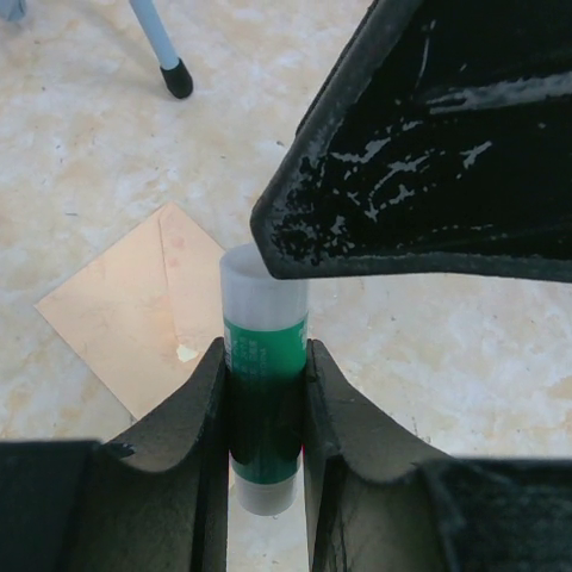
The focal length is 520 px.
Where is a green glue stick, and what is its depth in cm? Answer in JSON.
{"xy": [263, 300], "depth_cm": 10.6}
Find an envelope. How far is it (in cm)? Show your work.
Position in the image: (134, 312)
Opposite edges: (87, 364), (217, 246)
Apparent size = sqrt((217 - 87)**2 + (364 - 246)**2) = 176 px
Real size ~ 11.0 cm
Distance = focal length * real size / apparent size = 520 * 11.0 / 176 = 32.5 cm
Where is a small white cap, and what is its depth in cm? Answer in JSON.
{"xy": [267, 499], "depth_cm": 13.5}
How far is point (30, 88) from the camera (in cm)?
38.0
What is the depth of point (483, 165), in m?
0.064
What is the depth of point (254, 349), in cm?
11.1
